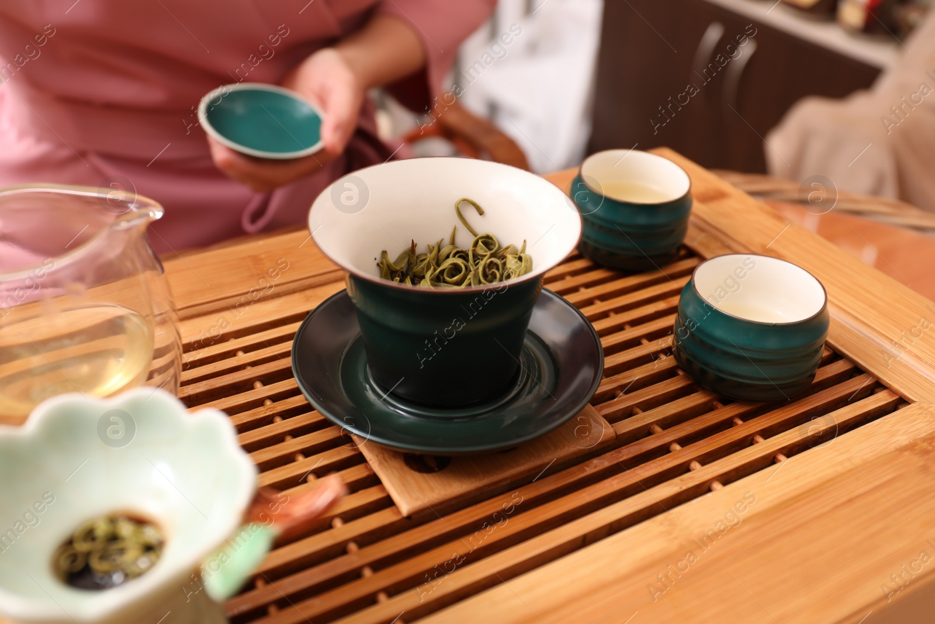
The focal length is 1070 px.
What's the depth to pixel (406, 213)? (in centimeters) Digits only.
Answer: 41.1
depth of the teal saucer at (463, 427)
(in centimeters) Digits only.
Answer: 37.8
How far does the small teal teacup at (752, 327) lie from the point of view of this shot? (in centimeters) Digits only.
Answer: 39.8
What is the distance between the teal saucer at (463, 427) and the small teal teacup at (752, 327), measured point to point? (in centimeters) Digits only.
Answer: 11.5
Let me know whether pixel (153, 347) is farther from the camera than 62 centimeters. Reply YES or NO.
Answer: NO
If I drew a straight line from pixel (406, 213) to pixel (526, 251), how long would it be? (in centimeters) Digits only.
Answer: 4.9
What's the range from the camera to pixel (526, 251)? (in centimeters) Digits only.
Answer: 40.1
